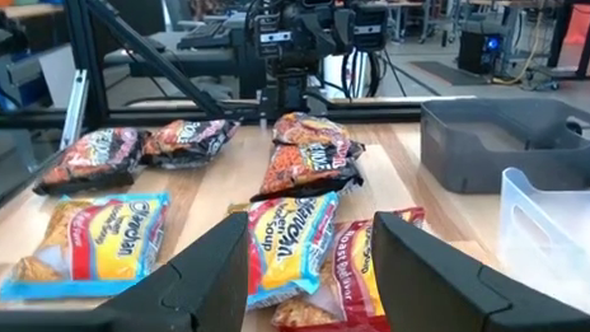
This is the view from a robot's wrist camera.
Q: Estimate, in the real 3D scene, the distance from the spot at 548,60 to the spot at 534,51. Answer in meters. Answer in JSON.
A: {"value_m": 0.166}
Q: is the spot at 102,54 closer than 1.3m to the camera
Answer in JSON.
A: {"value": true}
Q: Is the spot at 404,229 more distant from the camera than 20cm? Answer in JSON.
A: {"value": false}
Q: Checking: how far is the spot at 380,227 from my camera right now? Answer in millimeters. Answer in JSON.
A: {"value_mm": 101}
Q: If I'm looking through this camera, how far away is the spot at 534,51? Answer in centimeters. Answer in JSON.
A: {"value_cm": 444.2}
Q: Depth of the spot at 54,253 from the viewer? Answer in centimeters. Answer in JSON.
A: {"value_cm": 33.7}
